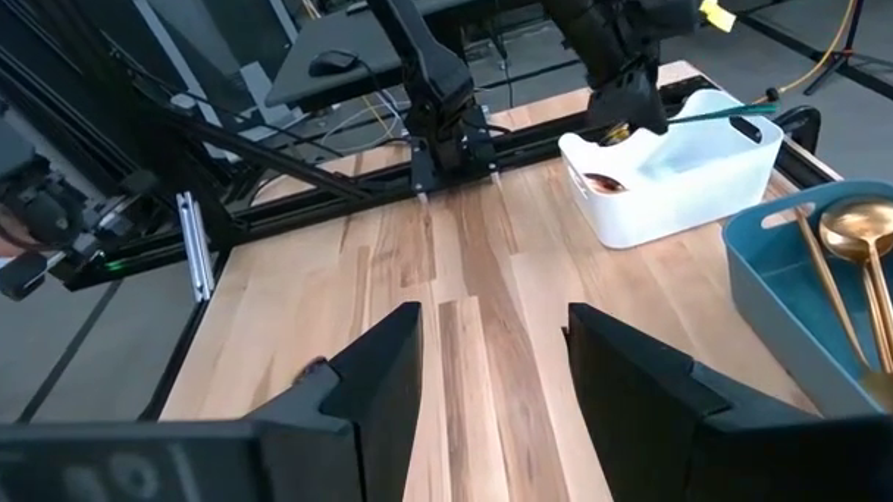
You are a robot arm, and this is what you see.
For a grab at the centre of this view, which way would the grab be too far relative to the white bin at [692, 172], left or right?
Left.
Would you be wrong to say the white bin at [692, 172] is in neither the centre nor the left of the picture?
No.
